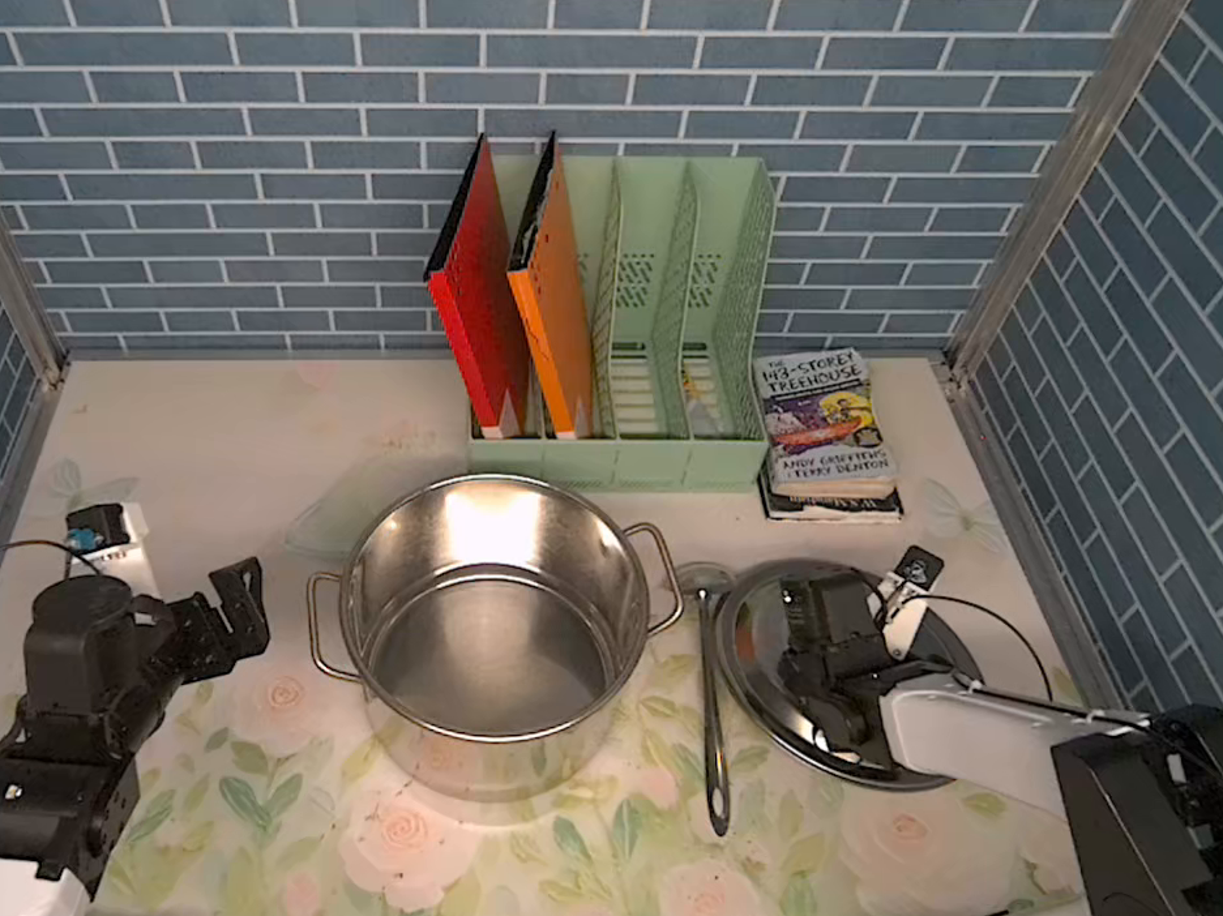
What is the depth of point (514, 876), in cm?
83.4
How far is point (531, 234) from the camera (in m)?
0.919
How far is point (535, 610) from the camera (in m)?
0.968
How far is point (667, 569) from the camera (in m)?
0.829
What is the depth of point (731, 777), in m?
0.884
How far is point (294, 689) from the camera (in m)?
0.942
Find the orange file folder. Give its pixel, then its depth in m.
(542, 266), 0.905 m
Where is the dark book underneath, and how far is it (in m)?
(888, 503), 1.067 m
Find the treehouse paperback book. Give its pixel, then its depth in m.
(825, 441), 1.087 m
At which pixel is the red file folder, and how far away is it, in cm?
(469, 272), 90.2 cm
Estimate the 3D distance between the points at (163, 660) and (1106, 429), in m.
0.955
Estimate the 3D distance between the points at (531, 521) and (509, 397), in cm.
26.6
